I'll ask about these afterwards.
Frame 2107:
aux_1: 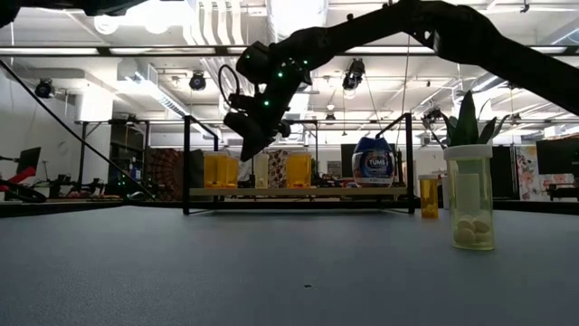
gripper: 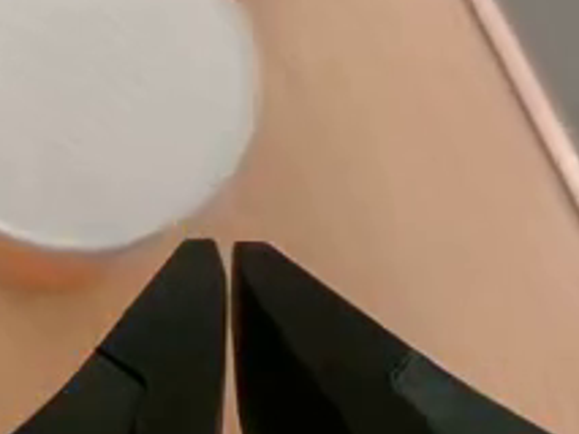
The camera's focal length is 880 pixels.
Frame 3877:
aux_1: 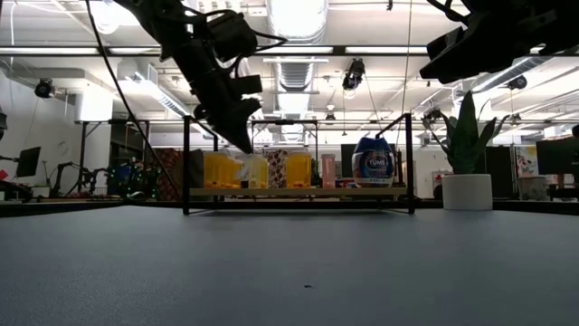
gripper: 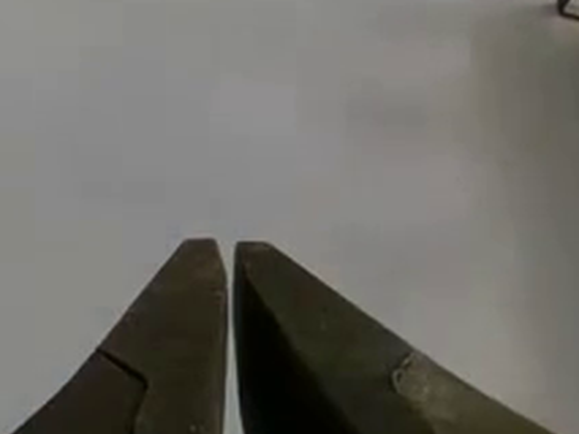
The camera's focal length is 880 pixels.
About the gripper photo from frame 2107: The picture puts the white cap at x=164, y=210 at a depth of 0.104 m.
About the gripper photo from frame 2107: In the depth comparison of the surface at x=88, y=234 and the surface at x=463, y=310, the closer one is the surface at x=88, y=234.
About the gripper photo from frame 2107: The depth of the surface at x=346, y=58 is 0.191 m.
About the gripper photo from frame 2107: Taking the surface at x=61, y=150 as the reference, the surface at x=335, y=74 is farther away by 0.087 m.
